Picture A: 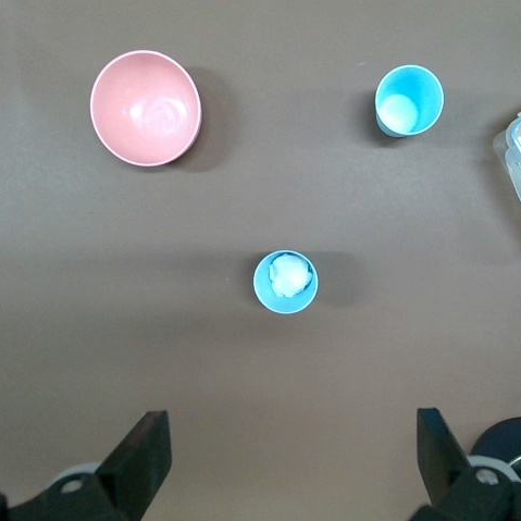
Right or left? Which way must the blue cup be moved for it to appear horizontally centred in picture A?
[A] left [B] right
[A] left
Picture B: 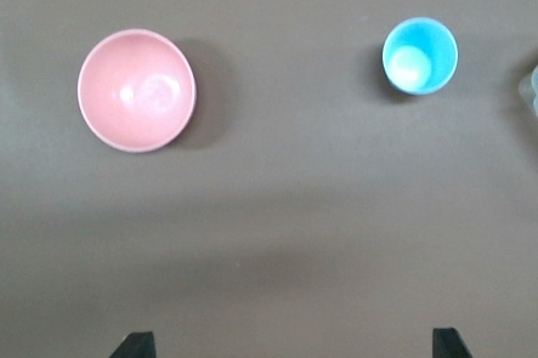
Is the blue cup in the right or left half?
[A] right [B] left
[A] right
